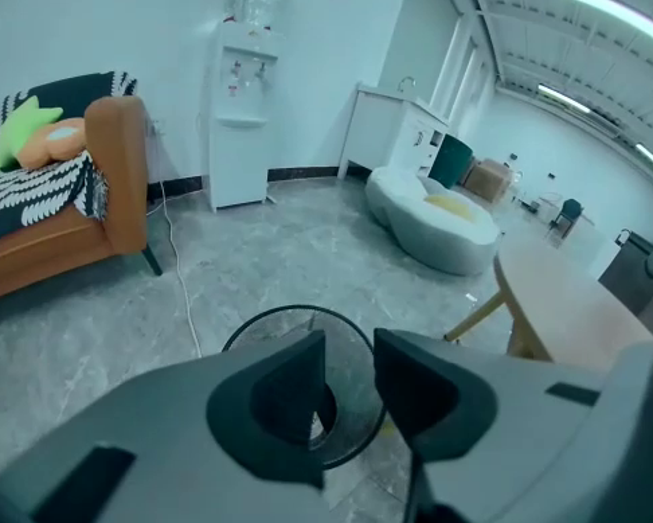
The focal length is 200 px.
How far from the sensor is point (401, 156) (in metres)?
1.35

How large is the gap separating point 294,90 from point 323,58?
297mm

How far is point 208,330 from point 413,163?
1.82m

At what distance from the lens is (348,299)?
717 mm

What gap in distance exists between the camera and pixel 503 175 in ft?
8.04

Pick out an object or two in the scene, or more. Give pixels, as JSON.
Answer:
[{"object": "bin", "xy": [243, 327]}, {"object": "water dispenser", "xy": [249, 92]}]

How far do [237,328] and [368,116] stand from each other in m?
1.55

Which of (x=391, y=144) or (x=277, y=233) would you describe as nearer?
(x=277, y=233)

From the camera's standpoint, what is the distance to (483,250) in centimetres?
81.2

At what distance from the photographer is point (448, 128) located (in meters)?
1.58

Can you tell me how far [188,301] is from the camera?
1.890 ft

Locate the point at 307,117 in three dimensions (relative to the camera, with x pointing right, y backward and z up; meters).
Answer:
(-0.154, -1.160, 0.964)

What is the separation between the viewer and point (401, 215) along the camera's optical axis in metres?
0.89

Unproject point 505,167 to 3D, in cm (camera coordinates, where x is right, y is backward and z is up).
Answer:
(324.7, -257.1, 162.7)

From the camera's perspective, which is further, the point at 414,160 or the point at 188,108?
the point at 414,160

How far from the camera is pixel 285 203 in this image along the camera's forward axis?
1136 millimetres

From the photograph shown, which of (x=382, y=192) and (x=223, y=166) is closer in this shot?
(x=223, y=166)

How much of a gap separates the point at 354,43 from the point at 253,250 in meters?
1.52
